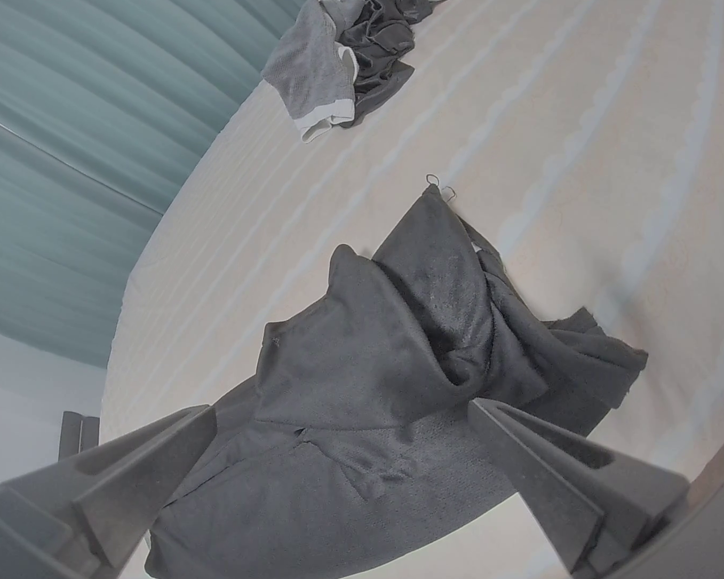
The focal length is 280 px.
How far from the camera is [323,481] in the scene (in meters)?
0.173

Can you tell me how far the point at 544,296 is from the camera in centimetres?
14.8

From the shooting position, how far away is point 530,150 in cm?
17.8

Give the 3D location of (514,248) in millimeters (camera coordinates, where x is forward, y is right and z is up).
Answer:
(168, 99, 25)

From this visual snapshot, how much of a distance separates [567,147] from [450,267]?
0.128 meters

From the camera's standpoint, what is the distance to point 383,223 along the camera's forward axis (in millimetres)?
242

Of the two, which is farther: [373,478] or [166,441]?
[373,478]

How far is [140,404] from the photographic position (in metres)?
0.476

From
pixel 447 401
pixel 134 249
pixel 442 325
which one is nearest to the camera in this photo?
pixel 447 401

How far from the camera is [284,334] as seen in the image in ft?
0.813

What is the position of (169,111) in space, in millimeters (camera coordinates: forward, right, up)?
(1050, -982, 915)

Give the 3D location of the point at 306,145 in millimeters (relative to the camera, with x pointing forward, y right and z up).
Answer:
(398, -85, 228)

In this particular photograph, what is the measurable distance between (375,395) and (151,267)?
1064 mm

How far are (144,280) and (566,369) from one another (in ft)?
3.872

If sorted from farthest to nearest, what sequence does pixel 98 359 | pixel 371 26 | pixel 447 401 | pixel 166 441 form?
pixel 98 359, pixel 371 26, pixel 447 401, pixel 166 441

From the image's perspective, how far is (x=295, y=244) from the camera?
0.313 m

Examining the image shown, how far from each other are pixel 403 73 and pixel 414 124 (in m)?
0.105

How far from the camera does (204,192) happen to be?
72.2cm

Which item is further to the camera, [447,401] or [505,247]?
[505,247]

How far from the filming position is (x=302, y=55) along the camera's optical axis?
331 millimetres

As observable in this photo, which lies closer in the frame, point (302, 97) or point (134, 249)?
point (302, 97)

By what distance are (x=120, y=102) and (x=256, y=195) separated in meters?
1.340

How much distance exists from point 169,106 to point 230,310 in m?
1.425
